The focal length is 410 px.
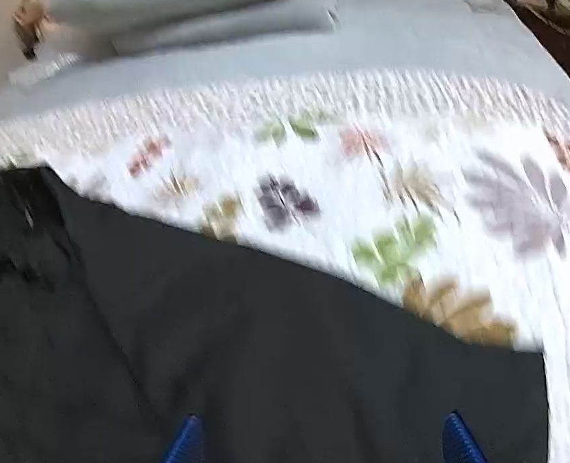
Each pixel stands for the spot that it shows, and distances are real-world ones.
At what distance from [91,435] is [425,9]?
4.039 feet

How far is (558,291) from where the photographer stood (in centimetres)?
30.0

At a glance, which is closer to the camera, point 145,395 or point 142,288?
point 145,395

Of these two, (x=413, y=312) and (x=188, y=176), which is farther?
(x=188, y=176)

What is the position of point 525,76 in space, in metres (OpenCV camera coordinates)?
(0.451, -0.326, 0.665)

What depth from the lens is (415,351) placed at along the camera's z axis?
11.13 inches

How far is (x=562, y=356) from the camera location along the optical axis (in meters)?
0.255

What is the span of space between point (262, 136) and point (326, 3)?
1.881 ft

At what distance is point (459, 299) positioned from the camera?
314 millimetres

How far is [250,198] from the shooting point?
1.504ft

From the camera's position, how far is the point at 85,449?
10.32 inches

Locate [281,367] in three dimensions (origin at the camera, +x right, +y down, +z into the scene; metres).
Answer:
(-0.003, 0.100, 0.293)

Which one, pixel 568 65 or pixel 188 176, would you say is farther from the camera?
pixel 568 65

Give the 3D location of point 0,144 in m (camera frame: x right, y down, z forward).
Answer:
(-0.671, -0.238, 0.791)

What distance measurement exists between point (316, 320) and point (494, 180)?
26.7cm

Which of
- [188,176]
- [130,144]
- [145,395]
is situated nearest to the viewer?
[145,395]

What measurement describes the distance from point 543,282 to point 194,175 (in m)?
0.422

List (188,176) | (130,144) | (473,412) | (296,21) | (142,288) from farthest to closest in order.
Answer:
(296,21)
(130,144)
(188,176)
(142,288)
(473,412)

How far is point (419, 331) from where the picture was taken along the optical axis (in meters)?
0.296

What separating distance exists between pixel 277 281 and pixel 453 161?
0.262 m

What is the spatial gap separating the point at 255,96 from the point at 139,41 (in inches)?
21.53

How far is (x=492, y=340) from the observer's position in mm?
279

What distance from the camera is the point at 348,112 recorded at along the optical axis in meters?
0.580
